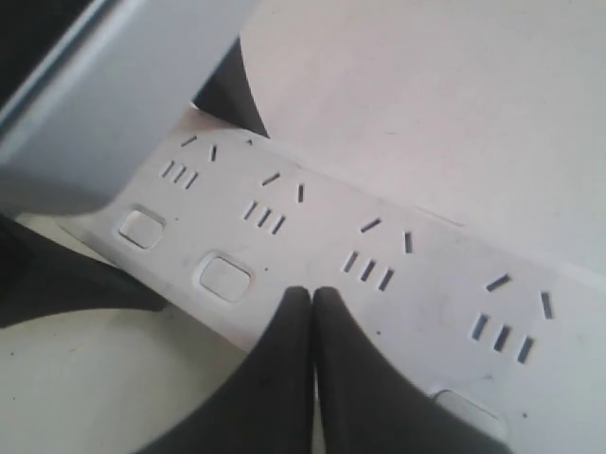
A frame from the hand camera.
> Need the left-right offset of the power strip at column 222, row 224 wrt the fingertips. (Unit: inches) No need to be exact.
1 inch left
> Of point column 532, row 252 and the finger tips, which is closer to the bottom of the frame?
the finger tips
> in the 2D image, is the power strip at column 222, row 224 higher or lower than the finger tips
higher
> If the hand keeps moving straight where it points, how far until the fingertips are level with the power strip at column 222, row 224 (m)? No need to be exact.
approx. 0.04 metres
